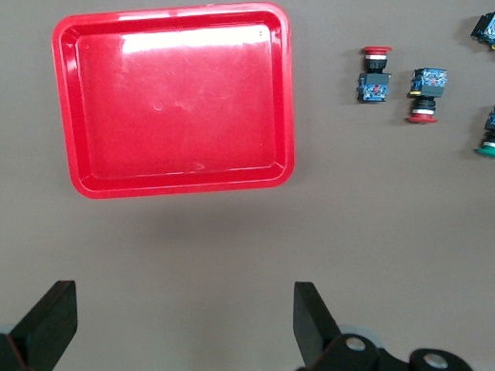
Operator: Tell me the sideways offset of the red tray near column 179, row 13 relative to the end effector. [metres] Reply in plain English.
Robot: The off-center distance of the red tray near column 179, row 13 from the gripper centerline is 0.03 m left.
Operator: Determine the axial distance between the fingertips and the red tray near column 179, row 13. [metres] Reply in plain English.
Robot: The forward offset of the red tray near column 179, row 13 from the gripper's fingertips along the gripper's pointing direction is 0.36 m.
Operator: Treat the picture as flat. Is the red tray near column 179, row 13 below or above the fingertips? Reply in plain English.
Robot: The red tray near column 179, row 13 appears above the fingertips in the picture.
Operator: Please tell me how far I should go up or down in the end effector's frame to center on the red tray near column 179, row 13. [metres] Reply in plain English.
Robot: The up/down move of the end effector in its own frame that lines it up with the red tray near column 179, row 13 is 0.22 m up.
